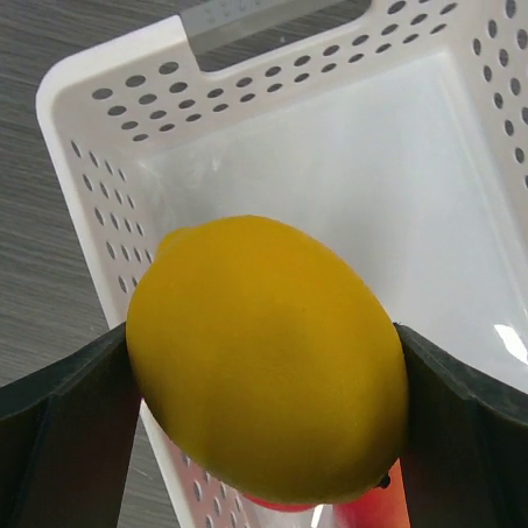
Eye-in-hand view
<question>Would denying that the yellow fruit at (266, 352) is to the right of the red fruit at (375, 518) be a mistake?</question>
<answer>no</answer>
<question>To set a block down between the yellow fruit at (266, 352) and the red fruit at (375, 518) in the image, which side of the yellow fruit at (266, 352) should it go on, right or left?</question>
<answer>right</answer>
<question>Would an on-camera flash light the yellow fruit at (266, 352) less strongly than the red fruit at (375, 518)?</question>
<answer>no</answer>
